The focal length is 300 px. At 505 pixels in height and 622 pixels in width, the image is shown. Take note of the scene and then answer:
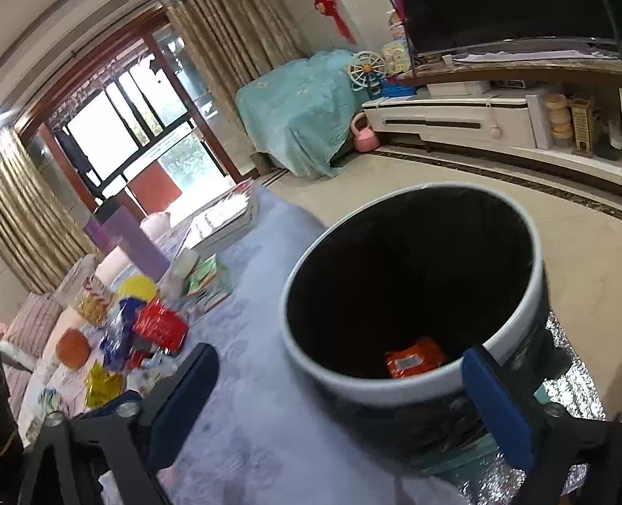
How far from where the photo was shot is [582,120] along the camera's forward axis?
612 mm

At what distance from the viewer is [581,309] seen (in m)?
0.47

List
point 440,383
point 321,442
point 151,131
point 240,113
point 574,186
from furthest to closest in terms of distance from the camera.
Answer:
point 151,131 → point 240,113 → point 574,186 → point 321,442 → point 440,383

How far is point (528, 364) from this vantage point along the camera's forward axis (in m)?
0.13

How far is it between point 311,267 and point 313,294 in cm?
2.4

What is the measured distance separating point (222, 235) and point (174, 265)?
0.10 m

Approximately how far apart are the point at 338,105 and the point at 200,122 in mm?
1334

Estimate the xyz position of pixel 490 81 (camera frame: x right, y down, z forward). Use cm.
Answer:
(69.4, -69.8, 91.7)

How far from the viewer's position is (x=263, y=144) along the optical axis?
2.22 metres

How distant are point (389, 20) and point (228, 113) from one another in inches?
57.66

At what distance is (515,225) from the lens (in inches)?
6.93

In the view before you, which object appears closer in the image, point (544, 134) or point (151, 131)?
point (544, 134)

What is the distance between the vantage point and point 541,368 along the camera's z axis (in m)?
0.14

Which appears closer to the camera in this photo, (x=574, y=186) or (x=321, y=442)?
(x=321, y=442)

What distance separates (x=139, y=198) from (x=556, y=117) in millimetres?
3971

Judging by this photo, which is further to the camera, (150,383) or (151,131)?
(151,131)

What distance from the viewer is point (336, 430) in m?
0.16

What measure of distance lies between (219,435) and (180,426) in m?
0.15

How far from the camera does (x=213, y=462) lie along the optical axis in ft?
0.58

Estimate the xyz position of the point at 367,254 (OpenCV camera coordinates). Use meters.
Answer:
(0.055, 0.002, 0.291)

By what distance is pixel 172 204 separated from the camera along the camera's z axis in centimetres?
349.6

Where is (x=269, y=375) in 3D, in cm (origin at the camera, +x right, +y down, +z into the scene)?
(-3.2, 9.1, 21.2)

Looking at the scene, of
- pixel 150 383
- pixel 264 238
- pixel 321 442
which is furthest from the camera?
pixel 264 238
